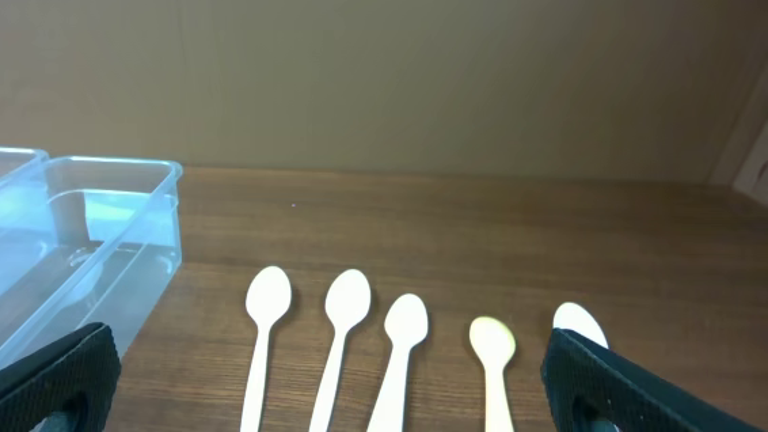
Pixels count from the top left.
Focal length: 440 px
Distance of the container at column 52, row 257 from the gripper fingertips?
Answer: 17.1 inches
